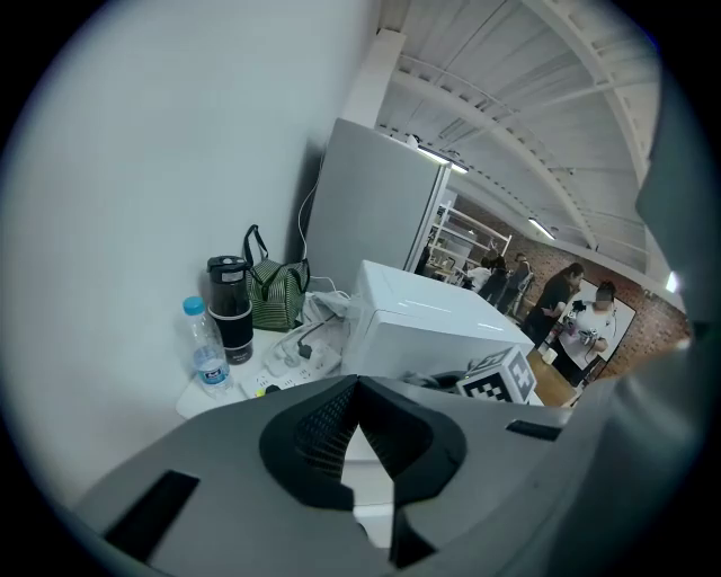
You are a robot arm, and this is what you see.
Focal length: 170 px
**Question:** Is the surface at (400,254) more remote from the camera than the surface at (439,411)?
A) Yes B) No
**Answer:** A

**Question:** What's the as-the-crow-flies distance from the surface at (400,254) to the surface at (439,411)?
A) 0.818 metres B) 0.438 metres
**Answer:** A

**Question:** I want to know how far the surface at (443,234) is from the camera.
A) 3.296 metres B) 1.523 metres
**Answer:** A

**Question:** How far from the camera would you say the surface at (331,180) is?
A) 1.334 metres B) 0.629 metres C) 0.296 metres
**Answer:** B

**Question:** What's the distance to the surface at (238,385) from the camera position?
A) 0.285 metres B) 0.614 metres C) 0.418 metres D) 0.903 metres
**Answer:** A

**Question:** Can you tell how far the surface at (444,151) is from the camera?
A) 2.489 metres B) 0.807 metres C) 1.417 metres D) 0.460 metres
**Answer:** A

